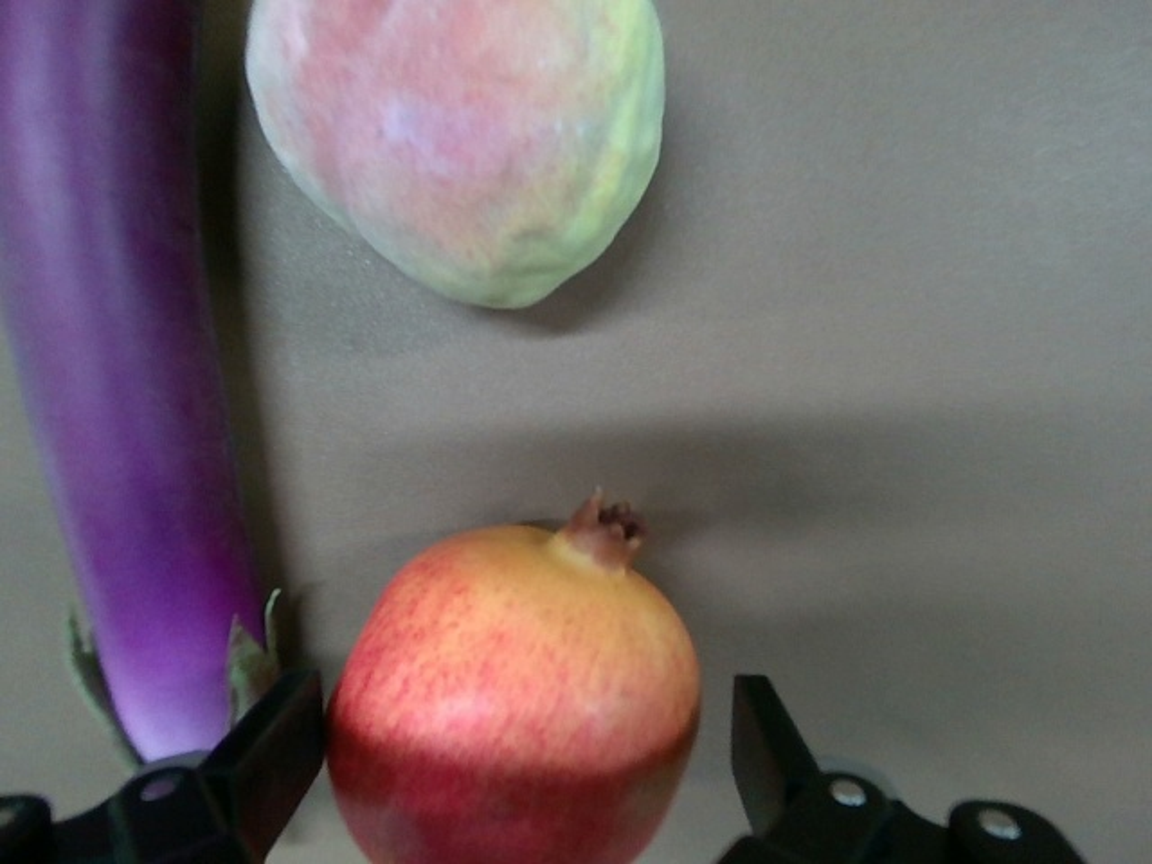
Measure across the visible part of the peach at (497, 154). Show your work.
Real size: about 7.1 cm
Endpoints: (276, 154), (657, 154)
Size in the image = 657 - 276 = 381 px
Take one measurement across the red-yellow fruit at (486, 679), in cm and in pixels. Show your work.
Real size: about 7.3 cm
Endpoints: (339, 679), (699, 679)
Size in the image = 699 - 339 = 360 px
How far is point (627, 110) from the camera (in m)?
0.12
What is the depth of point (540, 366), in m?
0.17
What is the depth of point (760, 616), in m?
0.17
